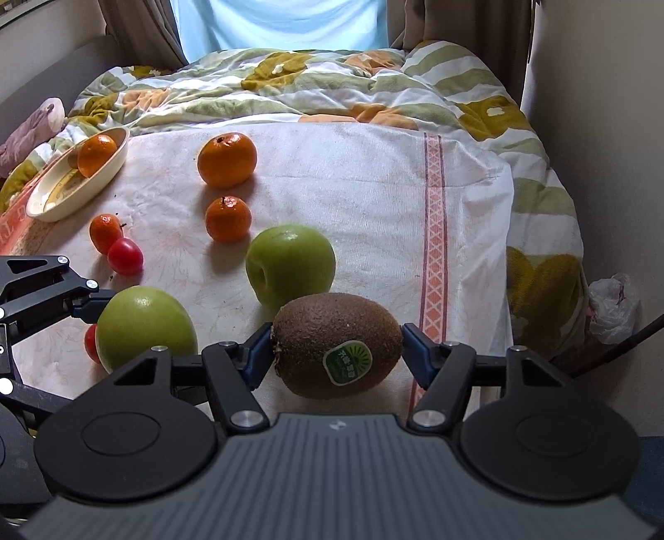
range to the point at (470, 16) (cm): 83.1
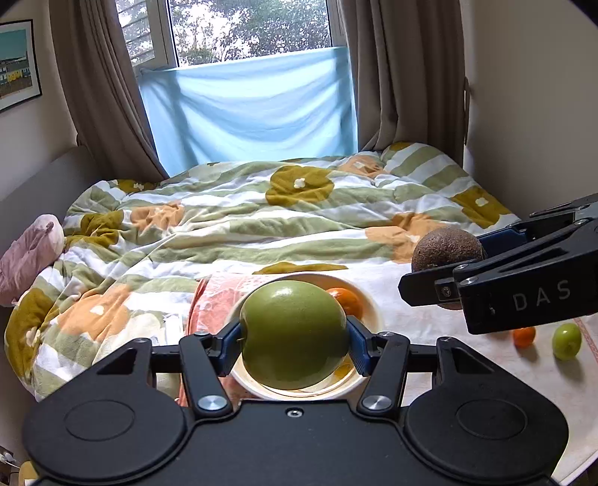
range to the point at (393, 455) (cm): 4.4
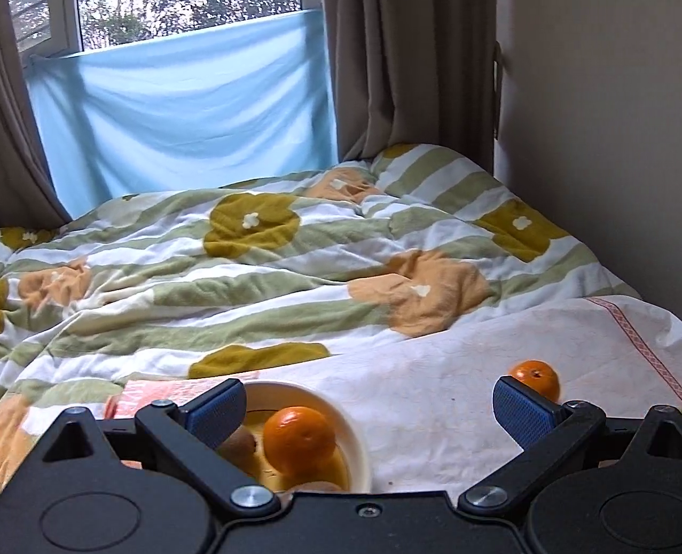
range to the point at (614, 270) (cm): 96.5
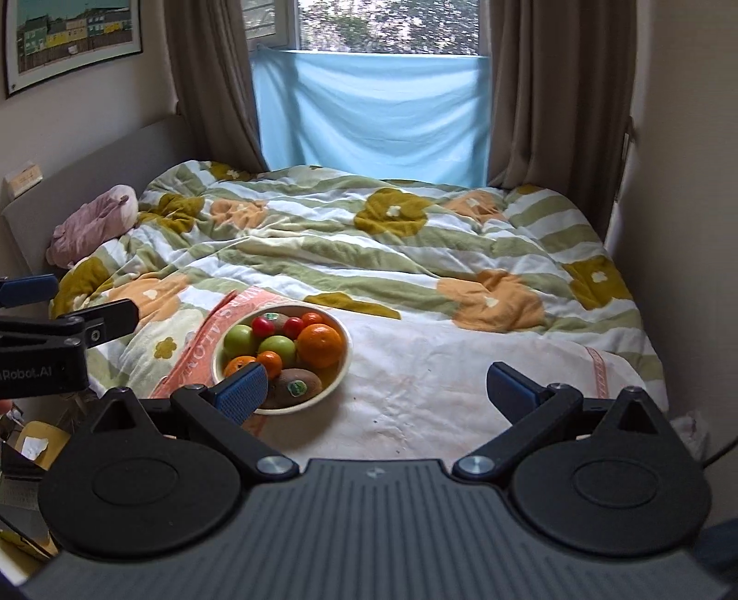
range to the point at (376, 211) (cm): 115.7
